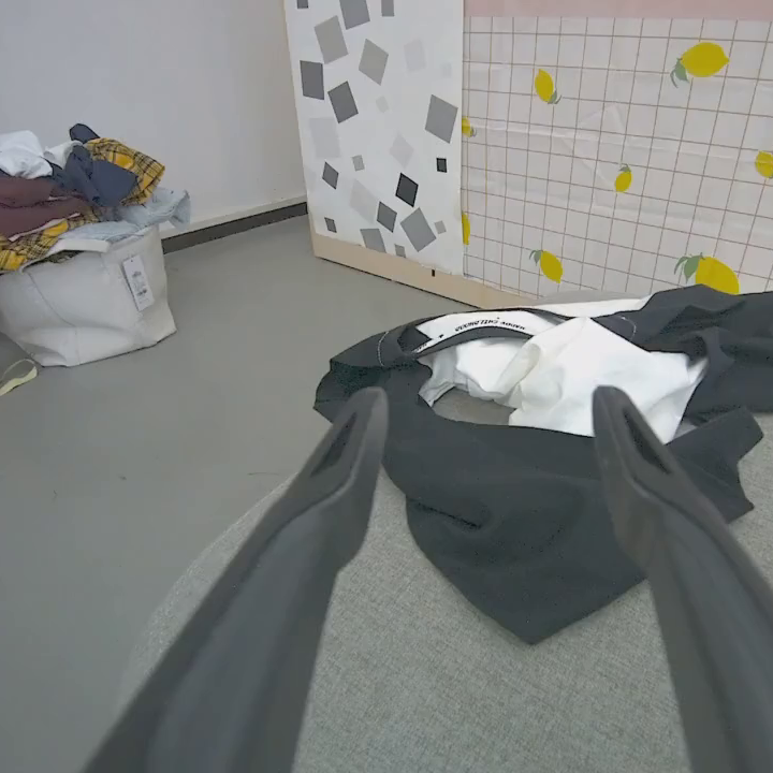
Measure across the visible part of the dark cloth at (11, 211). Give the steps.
Real size ≈ 11.1 cm
Edge pixels: (9, 237), (15, 177)
Size in the image = √((15 − 9)² + (237 − 177)²) = 60 px
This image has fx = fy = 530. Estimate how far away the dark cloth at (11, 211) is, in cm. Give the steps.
Depth = focal length × real size ÷ size in the image = 530 × 11.1 ÷ 60 = 98.0 cm
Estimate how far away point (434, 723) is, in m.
0.202
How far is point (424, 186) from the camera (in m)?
1.275
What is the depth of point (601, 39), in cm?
91.2
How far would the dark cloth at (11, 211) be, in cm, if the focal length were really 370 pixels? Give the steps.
Depth = focal length × real size ÷ size in the image = 370 × 11.1 ÷ 60 = 68.5 cm
